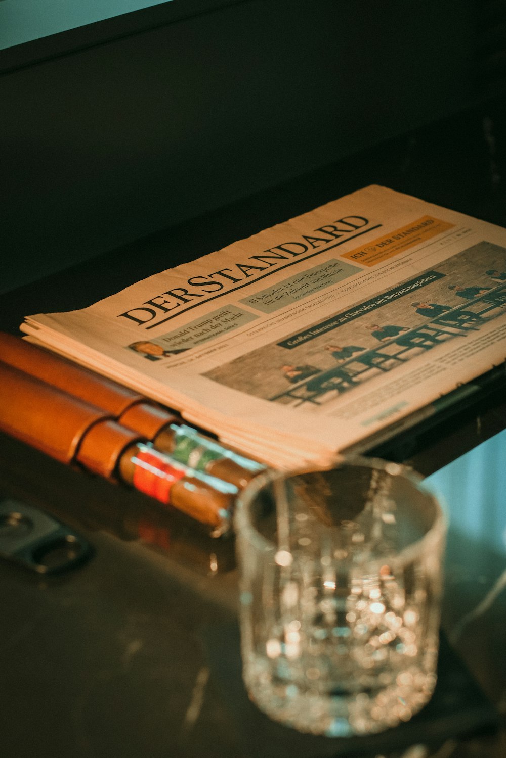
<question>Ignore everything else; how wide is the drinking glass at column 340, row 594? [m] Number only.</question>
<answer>0.080</answer>
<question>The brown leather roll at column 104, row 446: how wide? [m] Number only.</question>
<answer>0.026</answer>
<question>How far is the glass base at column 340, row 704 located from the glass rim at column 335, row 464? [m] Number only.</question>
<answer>0.103</answer>
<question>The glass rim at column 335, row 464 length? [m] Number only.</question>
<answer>0.080</answer>
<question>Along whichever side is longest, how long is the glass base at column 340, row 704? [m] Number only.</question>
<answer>0.067</answer>
